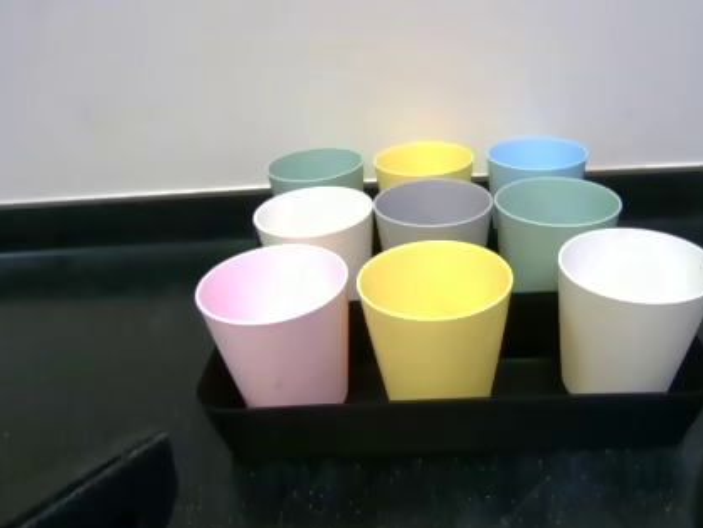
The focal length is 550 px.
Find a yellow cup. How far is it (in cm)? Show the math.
Location: (434, 285)
Opposite edges: (434, 241), (434, 397)
Apparent size = 397 - 241 = 156 px
True size ≈ 8.3 cm
Distance = focal length · true size / apparent size = 550 · 8.3 / 156 = 29.3 cm
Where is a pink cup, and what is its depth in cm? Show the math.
Location: (273, 305)
Opposite edges: (271, 246), (271, 406)
Apparent size = 406 - 246 = 160 px
True size ≈ 9.0 cm
Distance = focal length · true size / apparent size = 550 · 9.0 / 160 = 30.9 cm
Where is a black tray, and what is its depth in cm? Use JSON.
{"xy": [530, 417], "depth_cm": 27.1}
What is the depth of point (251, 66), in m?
0.46
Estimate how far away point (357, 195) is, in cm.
36.6
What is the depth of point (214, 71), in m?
0.47
